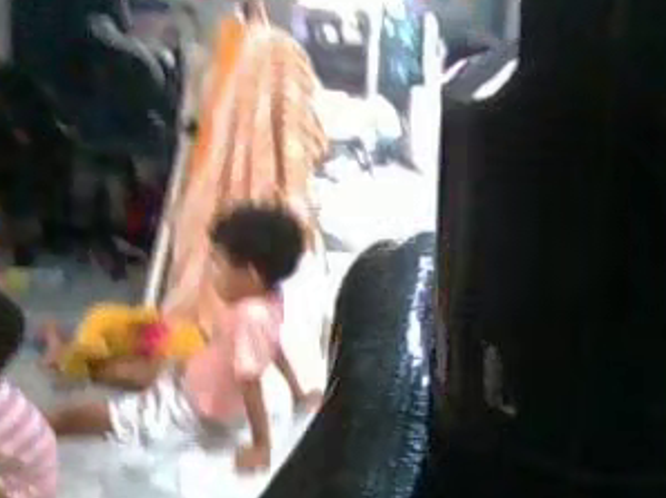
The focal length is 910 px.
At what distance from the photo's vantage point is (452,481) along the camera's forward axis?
0.061 m

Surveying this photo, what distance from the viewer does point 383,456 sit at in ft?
0.204

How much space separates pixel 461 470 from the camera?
0.197 ft

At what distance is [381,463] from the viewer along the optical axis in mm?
62

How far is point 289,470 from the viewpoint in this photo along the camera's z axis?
0.067 m
